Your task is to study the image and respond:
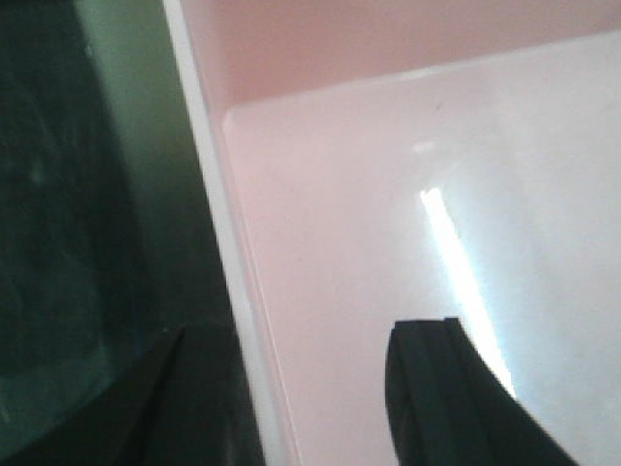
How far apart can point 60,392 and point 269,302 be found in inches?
3.17

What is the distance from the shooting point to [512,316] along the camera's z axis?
23.8 cm

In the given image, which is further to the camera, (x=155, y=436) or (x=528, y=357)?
(x=528, y=357)

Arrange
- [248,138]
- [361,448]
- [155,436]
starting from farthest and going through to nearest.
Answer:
1. [248,138]
2. [361,448]
3. [155,436]

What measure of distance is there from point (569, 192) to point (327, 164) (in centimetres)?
10.3

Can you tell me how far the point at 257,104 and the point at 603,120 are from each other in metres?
0.152

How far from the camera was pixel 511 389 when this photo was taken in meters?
0.231

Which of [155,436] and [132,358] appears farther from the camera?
[132,358]

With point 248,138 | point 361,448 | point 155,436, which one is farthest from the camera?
point 248,138

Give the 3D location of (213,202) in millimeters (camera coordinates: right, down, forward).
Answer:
(-21, -7, 133)

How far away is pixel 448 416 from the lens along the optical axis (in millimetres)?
82

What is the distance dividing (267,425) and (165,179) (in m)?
0.142

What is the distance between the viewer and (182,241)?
23.9 cm

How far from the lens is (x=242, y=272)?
130 millimetres

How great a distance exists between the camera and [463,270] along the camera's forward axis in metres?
0.241

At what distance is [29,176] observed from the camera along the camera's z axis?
24.2cm

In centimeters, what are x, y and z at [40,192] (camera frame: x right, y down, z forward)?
(-10.6, -1.6, 24.1)

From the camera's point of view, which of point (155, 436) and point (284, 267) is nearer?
point (155, 436)

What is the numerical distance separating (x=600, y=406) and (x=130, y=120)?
0.217 m

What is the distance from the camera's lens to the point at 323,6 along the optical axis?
0.207m

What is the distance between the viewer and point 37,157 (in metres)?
0.244

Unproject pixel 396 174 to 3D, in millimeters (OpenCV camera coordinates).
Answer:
(36, -25, 250)

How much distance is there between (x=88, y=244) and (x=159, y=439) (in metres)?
0.171
